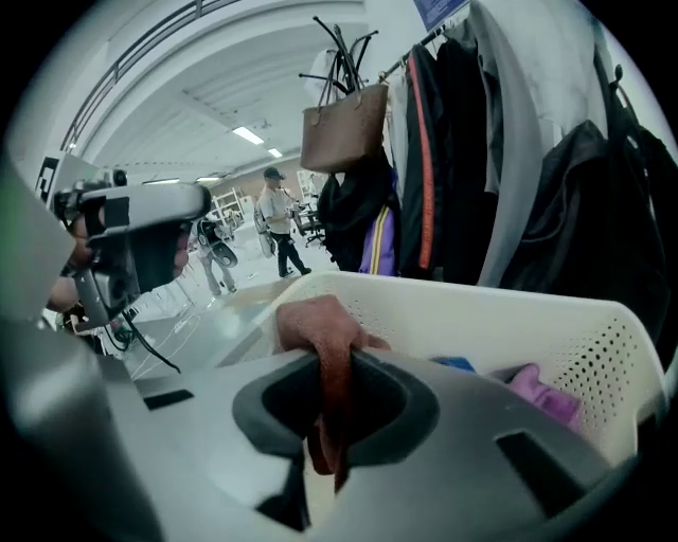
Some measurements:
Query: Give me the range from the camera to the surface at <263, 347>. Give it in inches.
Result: About 5.0 in.
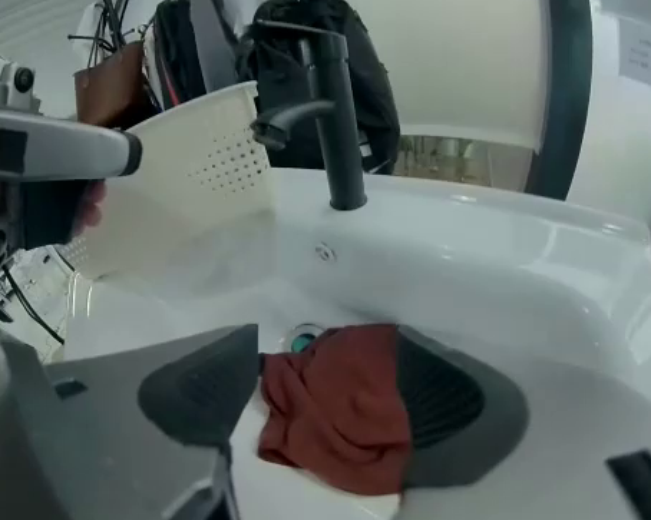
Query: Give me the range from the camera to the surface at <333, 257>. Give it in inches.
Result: About 9.6 in.
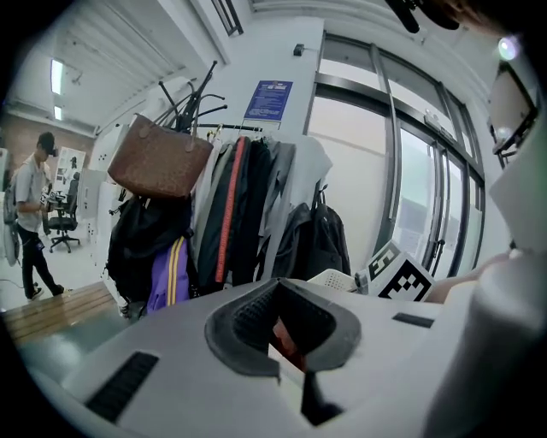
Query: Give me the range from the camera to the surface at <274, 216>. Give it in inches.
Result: About 20.4 in.
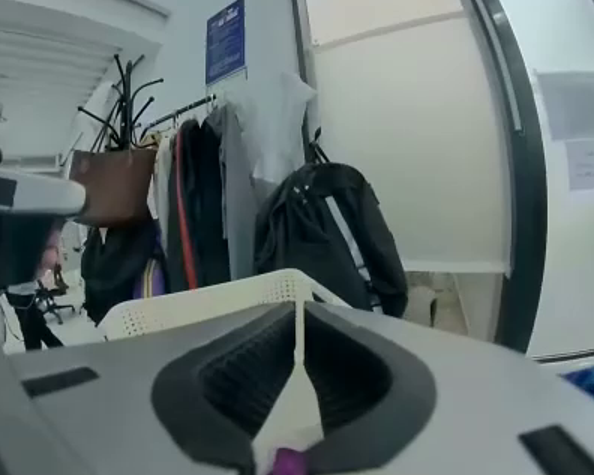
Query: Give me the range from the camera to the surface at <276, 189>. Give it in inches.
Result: About 28.4 in.
